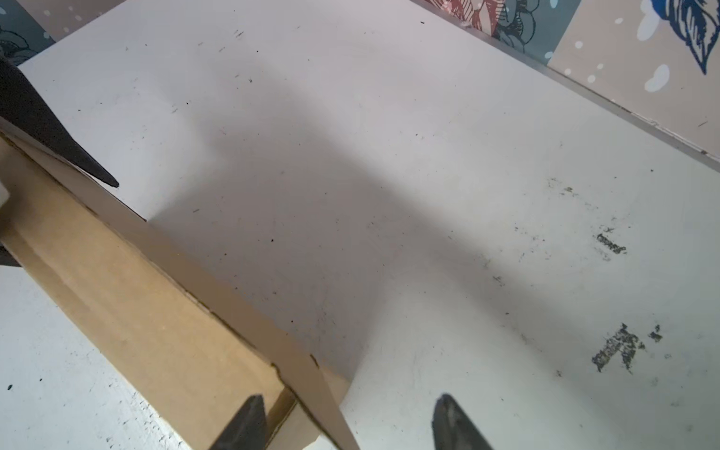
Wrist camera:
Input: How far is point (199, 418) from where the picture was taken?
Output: 4.9 inches.
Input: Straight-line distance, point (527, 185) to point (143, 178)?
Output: 17.7 inches.
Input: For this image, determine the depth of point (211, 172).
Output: 15.1 inches.
